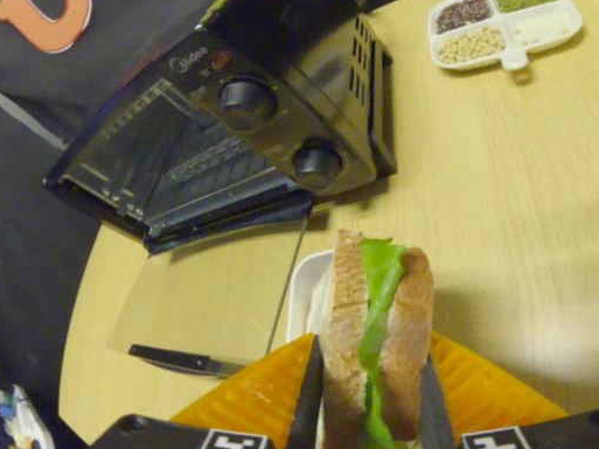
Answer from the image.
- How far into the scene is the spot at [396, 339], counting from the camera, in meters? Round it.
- 0.12 meters.
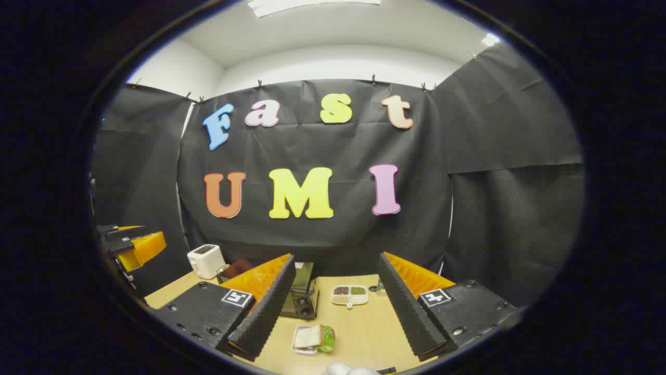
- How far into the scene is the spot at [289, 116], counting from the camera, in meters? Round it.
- 0.90 meters.
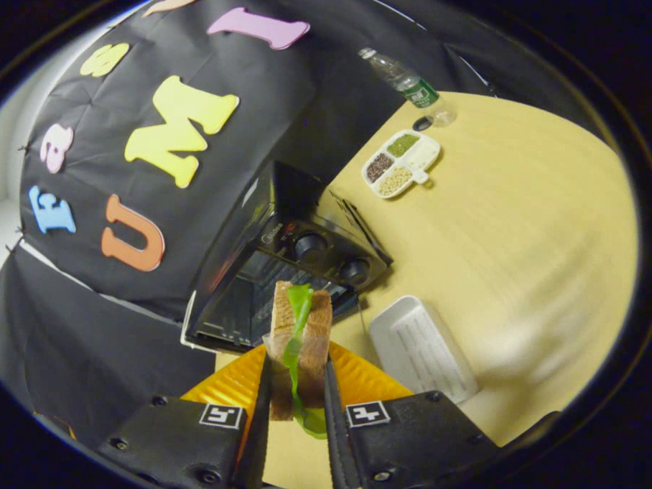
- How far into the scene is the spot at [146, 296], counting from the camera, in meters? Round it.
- 0.86 meters.
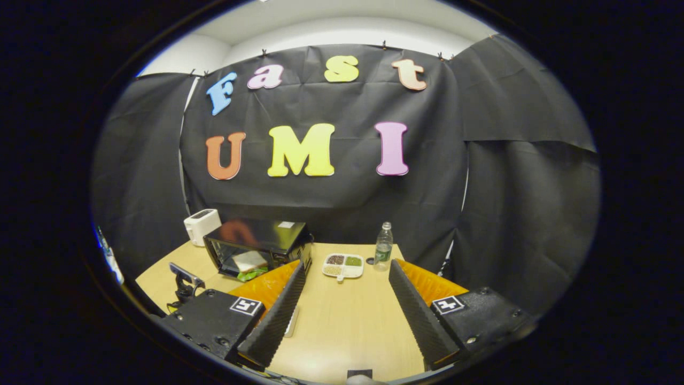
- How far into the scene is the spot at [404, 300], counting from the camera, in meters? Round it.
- 0.10 meters.
